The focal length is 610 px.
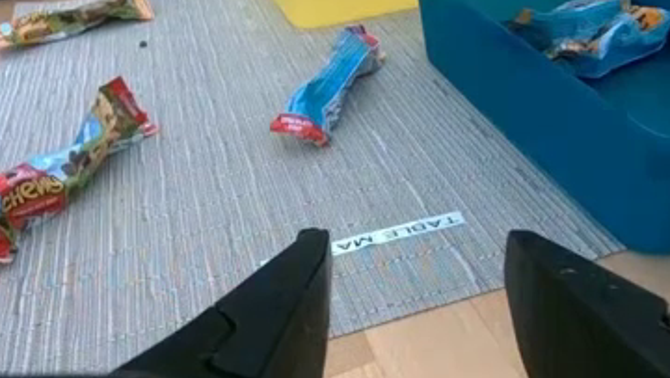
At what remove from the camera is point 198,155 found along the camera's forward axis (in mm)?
360

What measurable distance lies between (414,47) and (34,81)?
0.290 m

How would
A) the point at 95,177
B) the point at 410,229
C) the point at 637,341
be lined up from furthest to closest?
the point at 95,177 > the point at 410,229 > the point at 637,341

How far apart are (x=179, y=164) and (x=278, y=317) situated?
0.294m

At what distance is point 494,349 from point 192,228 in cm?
15.7

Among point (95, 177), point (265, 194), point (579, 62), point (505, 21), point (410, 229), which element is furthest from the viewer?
point (505, 21)

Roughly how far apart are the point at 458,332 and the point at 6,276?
210 millimetres

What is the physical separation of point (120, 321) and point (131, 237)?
0.179ft

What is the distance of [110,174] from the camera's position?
0.352 meters

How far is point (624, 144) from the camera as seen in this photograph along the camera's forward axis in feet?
0.803

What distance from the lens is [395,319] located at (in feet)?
0.820

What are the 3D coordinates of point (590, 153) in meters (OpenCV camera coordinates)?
(0.117, -0.016, 0.270)

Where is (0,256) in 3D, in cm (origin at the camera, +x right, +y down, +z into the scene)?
(-15.8, 3.1, 29.5)

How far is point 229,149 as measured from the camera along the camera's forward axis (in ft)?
1.184

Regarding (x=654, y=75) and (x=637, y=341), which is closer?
(x=637, y=341)

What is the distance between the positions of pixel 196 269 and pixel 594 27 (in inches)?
12.53

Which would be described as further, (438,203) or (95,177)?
(95,177)

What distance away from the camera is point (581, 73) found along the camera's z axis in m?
0.380

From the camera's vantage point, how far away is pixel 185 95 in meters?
0.420

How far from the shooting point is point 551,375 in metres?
0.088

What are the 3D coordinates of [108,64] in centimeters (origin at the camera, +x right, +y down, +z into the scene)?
(-17.6, -9.8, 47.4)

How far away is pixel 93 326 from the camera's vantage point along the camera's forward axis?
0.263 m

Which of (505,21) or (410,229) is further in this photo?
(505,21)
